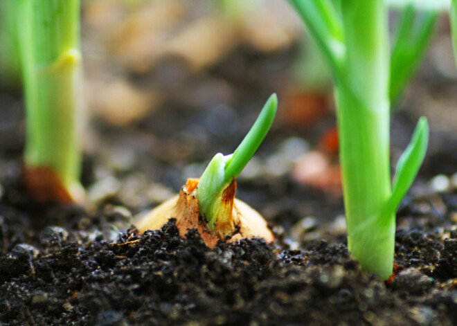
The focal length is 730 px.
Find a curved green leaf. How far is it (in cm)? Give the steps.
Location: (408, 166)
Edge pixels: (388, 215), (426, 118)
Apparent span = √((426 - 388)² + (215 - 118)²) = 104 px
Real span ≈ 2.4 cm
Distance from the camera = focal length × real span / apparent span = 730 × 2.4 / 104 = 16.8 cm
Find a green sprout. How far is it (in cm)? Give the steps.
Location: (231, 165)
Edge pixels: (201, 214), (277, 98)
Apparent span = √((277 - 201)² + (214 - 98)²) = 139 px
Real span ≈ 3.6 cm
Distance from the camera = focal length × real span / apparent span = 730 × 3.6 / 139 = 18.9 cm
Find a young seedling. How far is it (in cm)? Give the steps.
Location: (218, 195)
Edge pixels: (183, 235), (276, 97)
Apparent span = √((276 - 183)² + (235 - 97)²) = 166 px
Real span ≈ 4.5 cm
Distance from the camera = focal length × real span / apparent span = 730 × 4.5 / 166 = 19.8 cm
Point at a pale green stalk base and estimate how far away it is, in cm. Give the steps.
Location: (366, 180)
Edge pixels: (348, 91), (380, 276)
Apparent span = √((380 - 348)² + (276 - 91)²) = 188 px
Real span ≈ 4.6 cm
Distance from the camera = focal length × real span / apparent span = 730 × 4.6 / 188 = 17.9 cm
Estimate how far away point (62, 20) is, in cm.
24.2
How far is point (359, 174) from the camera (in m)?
0.177
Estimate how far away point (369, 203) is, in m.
0.177
